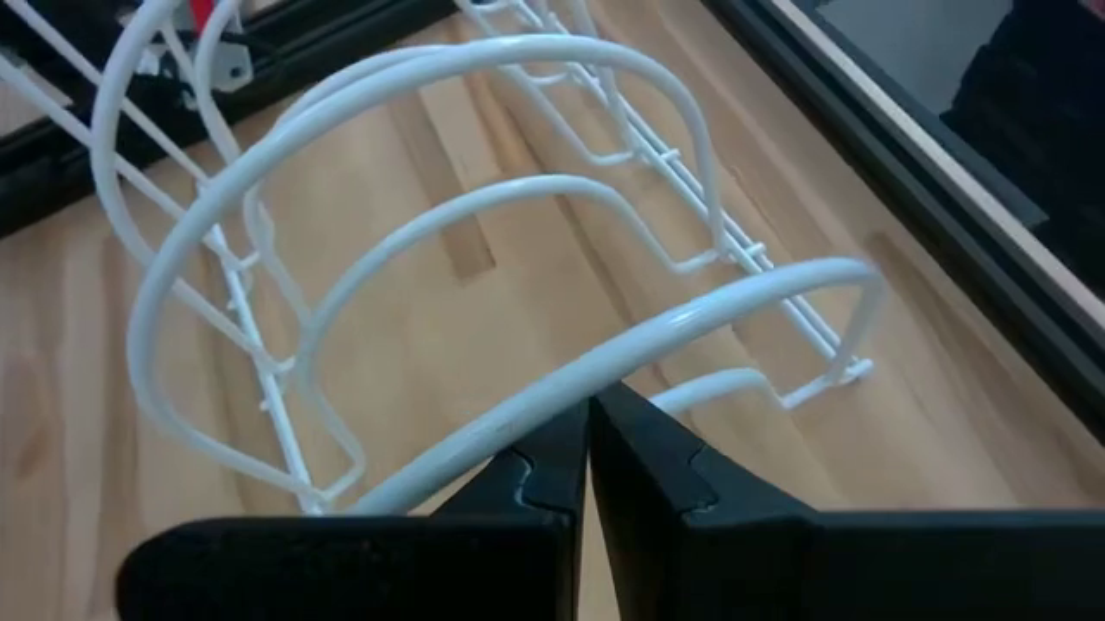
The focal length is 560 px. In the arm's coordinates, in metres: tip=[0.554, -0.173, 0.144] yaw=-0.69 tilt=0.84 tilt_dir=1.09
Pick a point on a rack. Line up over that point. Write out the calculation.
Rack: at (517, 259)
Going straight down, the gripper lands at: (649, 497)
Gap right in the picture: about -0.060 m
Gap up in the picture: about 0.120 m
Picture right, in the arm's axes = (cos(yaw), sin(yaw)) = (cos(-0.69), sin(-0.69)) = (0.771, -0.637)
Picture up, in the arm's axes = (-sin(yaw), cos(yaw)) = (0.637, 0.771)
Move = gap right * picture right + gap up * picture up = -0.060 * (0.771, -0.637) + 0.120 * (0.637, 0.771) = (0.030, 0.131) m
Goal = tip + move = (0.554, -0.173) + (0.030, 0.131) = (0.584, -0.042) m
Distance to move = sqrt(0.030^2 + 0.131^2) = 0.134 m
Already lined up (within 0.02 m)? 0.134 >= 0.02, so no
